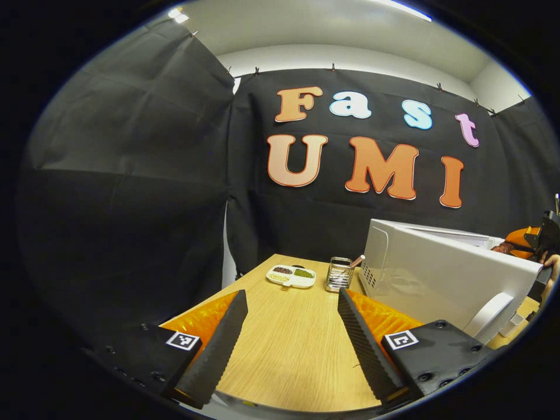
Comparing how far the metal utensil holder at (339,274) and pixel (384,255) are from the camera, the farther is the metal utensil holder at (339,274).
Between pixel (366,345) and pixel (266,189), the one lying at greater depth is pixel (266,189).
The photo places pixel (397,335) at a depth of 6 cm.
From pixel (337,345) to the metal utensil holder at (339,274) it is 28 cm.
